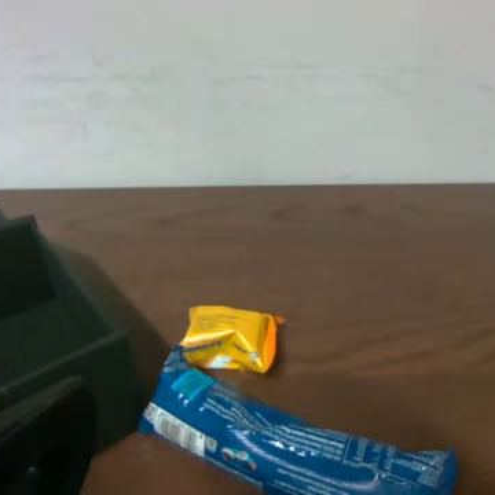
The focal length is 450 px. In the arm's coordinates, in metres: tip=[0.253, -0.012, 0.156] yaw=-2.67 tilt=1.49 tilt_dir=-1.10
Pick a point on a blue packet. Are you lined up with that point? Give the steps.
Blue packet: pixel (292, 458)
Spot straight below the gripper: below the picture
Error right in the picture ≈ -0.011 m
Error up in the picture ≈ 0.076 m
Picture right, in the arm's axes = (cos(yaw), sin(yaw)) = (cos(-2.67), sin(-2.67)) = (-0.891, -0.454)
Picture up, in the arm's axes = (-sin(yaw), cos(yaw)) = (0.454, -0.891)
Move = error right × picture right + error up × picture up = -0.011 × (-0.891, -0.454) + 0.076 × (0.454, -0.891) = (0.044, -0.063) m
Goal = tip + move = (0.253, -0.012) + (0.044, -0.063) = (0.297, -0.075) m
Length of the move = √(0.044² + (-0.063)²) = 0.077 m
Lined up (within 0.02 m)? 0.077 ≥ 0.02, so no
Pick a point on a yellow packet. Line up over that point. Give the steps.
Yellow packet: pixel (227, 343)
Spot straight below the gripper: below the picture
Error right in the picture ≈ -0.059 m
Error up in the picture ≈ 0.170 m
Picture right, in the arm's axes = (cos(yaw), sin(yaw)) = (cos(-2.67), sin(-2.67)) = (-0.891, -0.454)
Picture up, in the arm's axes = (-sin(yaw), cos(yaw)) = (0.454, -0.891)
Move = error right × picture right + error up × picture up = -0.059 × (-0.891, -0.454) + 0.170 × (0.454, -0.891) = (0.130, -0.125) m
Goal = tip + move = (0.253, -0.012) + (0.130, -0.125) = (0.383, -0.137) m
Length of the move = √(0.130² + (-0.125)²) = 0.180 m
Lined up before moving (within 0.02 m)? 0.180 ≥ 0.02, so no
